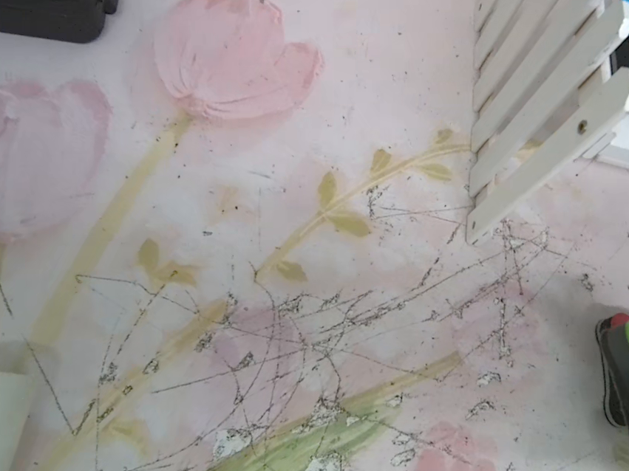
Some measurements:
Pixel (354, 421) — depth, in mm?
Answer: The camera is 298 mm from pixel (354, 421).
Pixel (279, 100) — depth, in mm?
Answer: The camera is 364 mm from pixel (279, 100).
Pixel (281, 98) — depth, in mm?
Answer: The camera is 364 mm from pixel (281, 98).
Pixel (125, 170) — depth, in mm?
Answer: The camera is 334 mm from pixel (125, 170).
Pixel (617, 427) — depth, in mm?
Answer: The camera is 310 mm from pixel (617, 427).
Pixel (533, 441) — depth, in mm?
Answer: The camera is 303 mm from pixel (533, 441).
